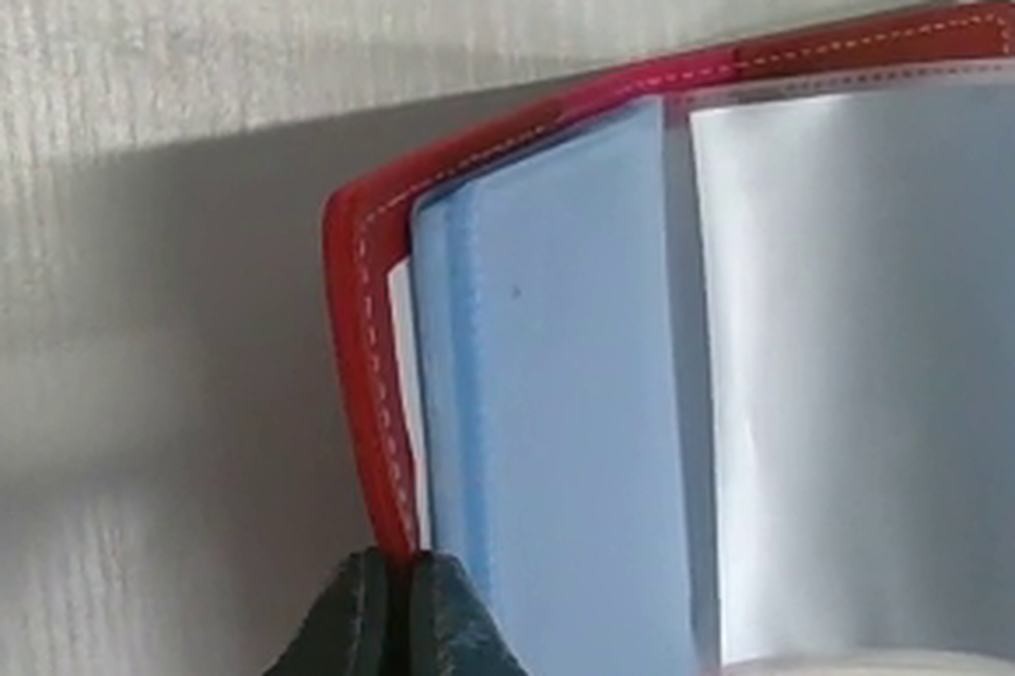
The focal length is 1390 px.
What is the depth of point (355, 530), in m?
0.194
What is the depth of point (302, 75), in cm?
17.4
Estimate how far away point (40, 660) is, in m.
0.174
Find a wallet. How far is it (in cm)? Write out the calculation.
Pixel: (722, 334)
Opposite edges: (761, 39), (864, 658)
Size in the image = √((864 - 761)² + (658 - 39)²) = 628 px
Real size ≈ 9.5 cm
Depth = focal length · real size / size in the image = 1390 · 9.5 / 628 = 21.0 cm
